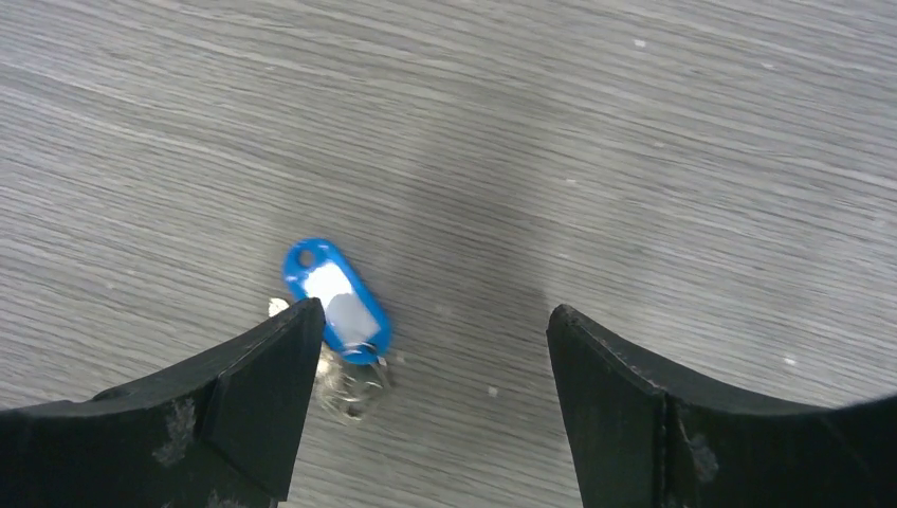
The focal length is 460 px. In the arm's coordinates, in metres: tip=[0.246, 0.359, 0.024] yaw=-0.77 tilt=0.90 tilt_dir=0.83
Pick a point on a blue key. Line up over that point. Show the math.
Blue key: pixel (318, 274)
Going straight down, the gripper lands at: (435, 312)
Error right in the picture ≈ -0.039 m
Error up in the picture ≈ 0.013 m
Picture right, in the arm's axes = (cos(yaw), sin(yaw)) = (cos(-0.77), sin(-0.77)) = (0.718, -0.696)
Picture up, in the arm's axes = (-sin(yaw), cos(yaw)) = (0.696, 0.718)
Move = error right × picture right + error up × picture up = -0.039 × (0.718, -0.696) + 0.013 × (0.696, 0.718) = (-0.019, 0.036) m
Goal = tip + move = (0.246, 0.359) + (-0.019, 0.036) = (0.227, 0.395) m
Distance to move = √((-0.019)² + 0.036²) = 0.041 m
Lined up already (within 0.02 m)? 0.041 ≥ 0.02, so no
